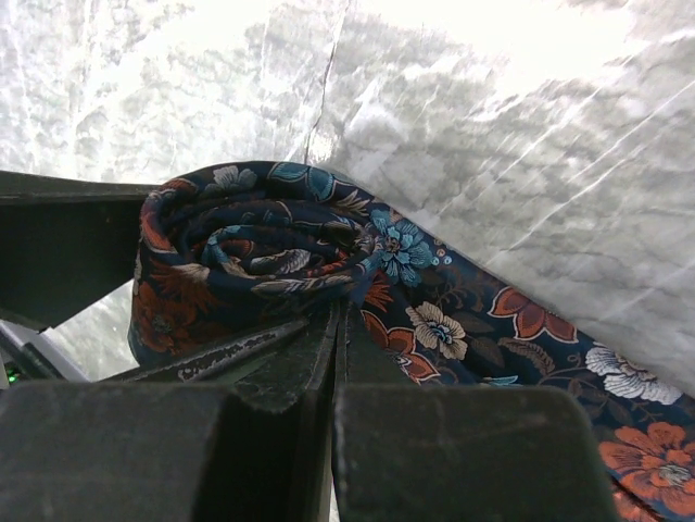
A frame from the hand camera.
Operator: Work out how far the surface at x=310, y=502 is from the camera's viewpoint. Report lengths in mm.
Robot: 73 mm
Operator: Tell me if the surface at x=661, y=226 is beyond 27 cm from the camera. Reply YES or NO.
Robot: NO
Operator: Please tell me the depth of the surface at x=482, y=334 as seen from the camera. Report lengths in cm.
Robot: 14.2 cm
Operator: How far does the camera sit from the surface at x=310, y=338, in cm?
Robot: 10.7 cm
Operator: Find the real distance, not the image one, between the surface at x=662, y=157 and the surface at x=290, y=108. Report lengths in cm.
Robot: 12.5 cm
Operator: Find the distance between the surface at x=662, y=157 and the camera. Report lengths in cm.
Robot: 11.1 cm
